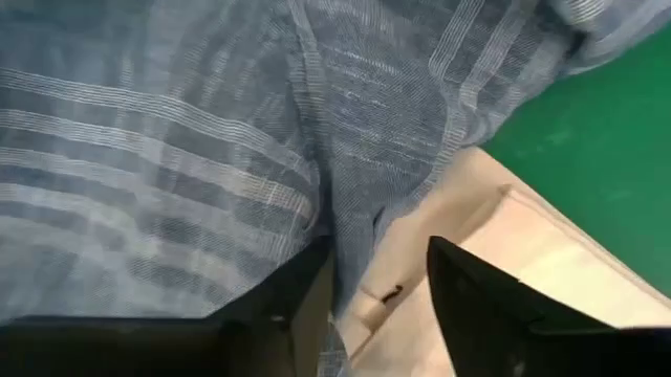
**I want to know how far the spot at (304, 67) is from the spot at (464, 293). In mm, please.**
Approximately 88 mm.

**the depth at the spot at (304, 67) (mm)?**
Somewhere near 118 mm.

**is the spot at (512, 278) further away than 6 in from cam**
No.

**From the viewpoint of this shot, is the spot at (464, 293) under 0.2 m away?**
Yes.

